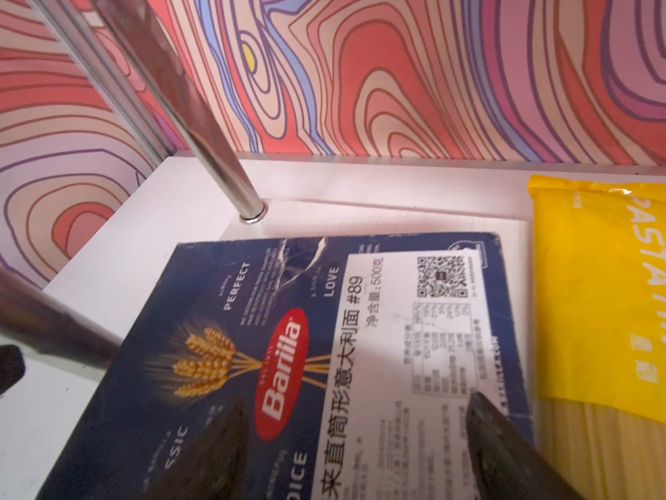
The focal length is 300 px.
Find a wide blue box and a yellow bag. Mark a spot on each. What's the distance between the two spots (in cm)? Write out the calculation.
Wide blue box: at (266, 343), depth ≈ 15.4 cm
Yellow bag: at (603, 296), depth ≈ 16.7 cm
Difference in the image plane ≈ 18.6 cm
Depth difference = 16.7 - 15.4 = 1.3 cm
Straight-line distance = sqrt(difference in the image plane^2 + depth difference^2) = sqrt(18.6^2 + 1.3^2) = 18.6 cm
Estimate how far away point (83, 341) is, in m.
0.18
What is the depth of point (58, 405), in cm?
29.2
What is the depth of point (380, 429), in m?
0.12
